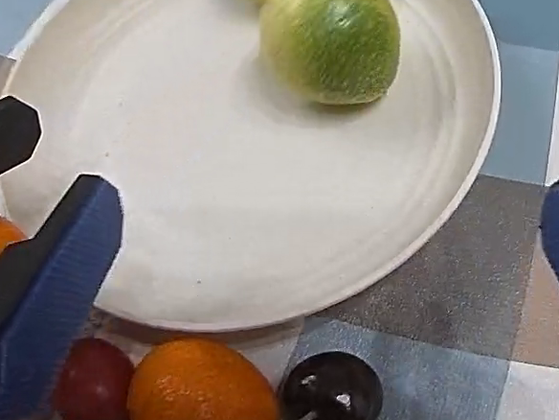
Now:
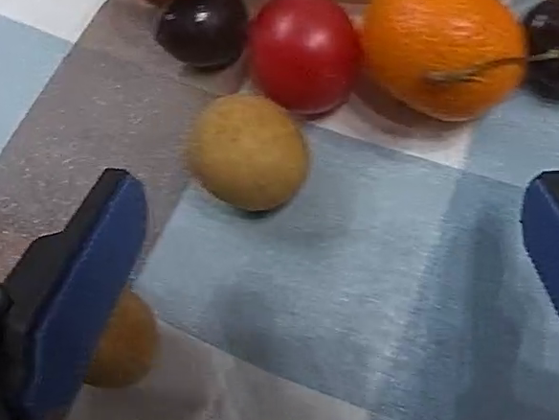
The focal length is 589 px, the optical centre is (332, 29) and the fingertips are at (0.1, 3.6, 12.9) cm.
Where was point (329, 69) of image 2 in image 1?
[112, 412]
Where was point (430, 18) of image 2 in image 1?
[178, 403]
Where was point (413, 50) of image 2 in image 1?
out of view
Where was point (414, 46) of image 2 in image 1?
out of view
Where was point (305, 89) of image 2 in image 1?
out of view
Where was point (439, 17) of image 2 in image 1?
[186, 403]
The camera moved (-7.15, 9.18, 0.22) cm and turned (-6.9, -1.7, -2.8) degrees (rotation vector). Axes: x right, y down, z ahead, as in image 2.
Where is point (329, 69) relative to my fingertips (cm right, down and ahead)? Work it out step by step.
Match in image 1: (112, 412)
Lens distortion: too large to triangulate
Depth by eye ≈ 16.5 cm
Right of the camera = (x - centre x) · depth / focal length = (329 - 332) · 16.5 / 589 = -0.1 cm
Down from the camera = (y - centre y) · depth / focal length = (69 - 29) · 16.5 / 589 = 1.1 cm
Offset = (right, down, depth) - fingertips = (-0.1, 1.1, 16.5) - (0.1, 3.6, 12.9) = (-0.2, -2.5, 3.6) cm
Would the fingertips close on that exact spot? no
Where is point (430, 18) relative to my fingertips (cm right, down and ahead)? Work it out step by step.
Match in image 1: (178, 403)
Lens distortion: too large to triangulate
Depth by eye ≈ 15.3 cm
Right of the camera = (x - centre x) · depth / focal length = (430 - 332) · 15.3 / 589 = 2.5 cm
Down from the camera = (y - centre y) · depth / focal length = (18 - 29) · 15.3 / 589 = -0.3 cm
Offset = (right, down, depth) - fingertips = (2.5, -0.3, 15.3) - (0.1, 3.6, 12.9) = (2.4, -3.9, 2.4) cm
Would the fingertips close on that exact spot? no
